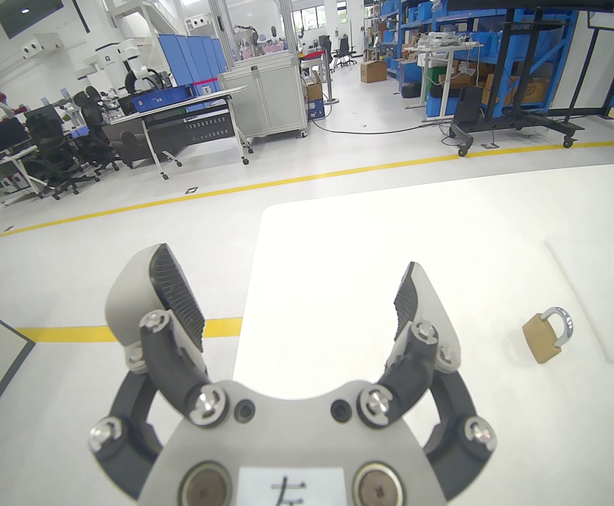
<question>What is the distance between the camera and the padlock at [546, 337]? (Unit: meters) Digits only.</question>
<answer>0.220</answer>
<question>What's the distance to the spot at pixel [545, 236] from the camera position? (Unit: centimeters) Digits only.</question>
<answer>33.5</answer>
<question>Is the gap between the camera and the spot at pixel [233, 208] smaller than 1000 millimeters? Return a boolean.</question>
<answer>False</answer>
